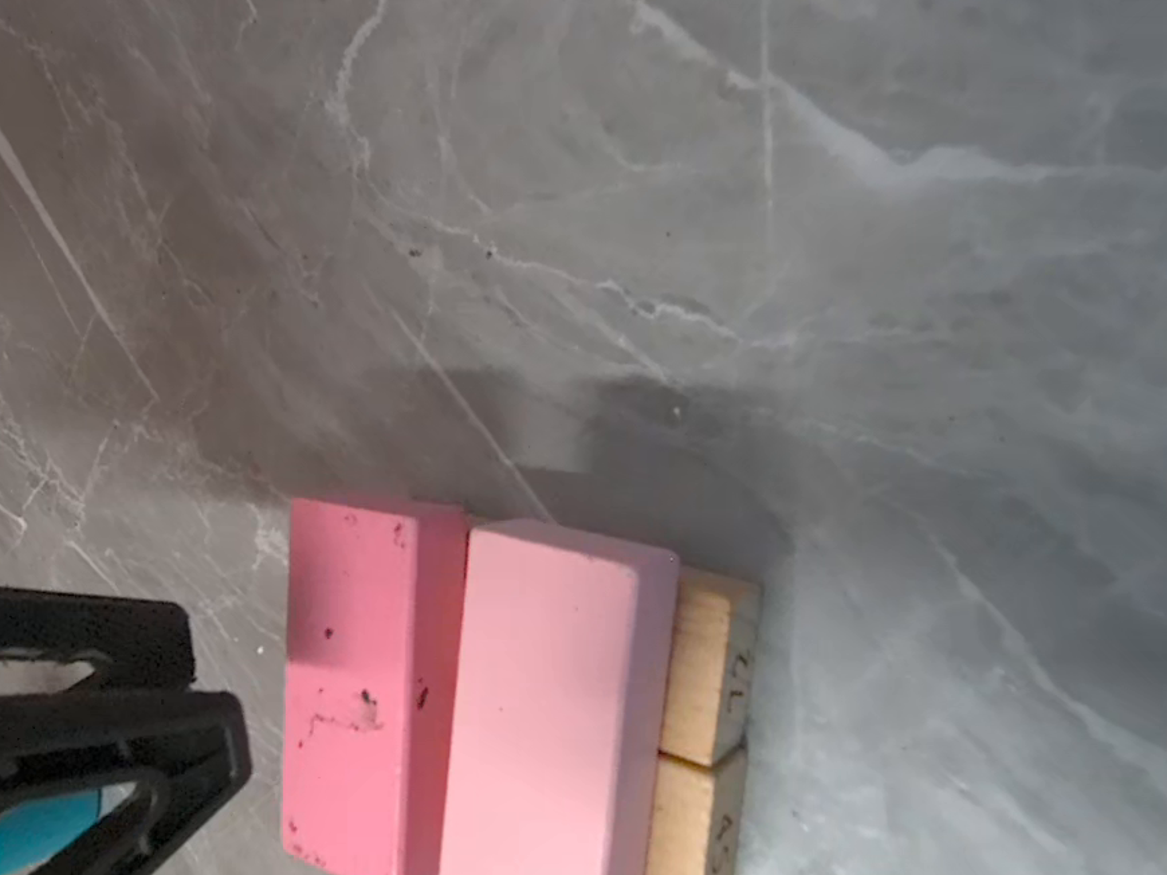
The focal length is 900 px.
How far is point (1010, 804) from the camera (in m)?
0.13
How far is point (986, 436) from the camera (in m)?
0.13
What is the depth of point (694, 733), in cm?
13.6
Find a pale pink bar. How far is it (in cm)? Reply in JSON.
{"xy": [565, 597], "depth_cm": 12.9}
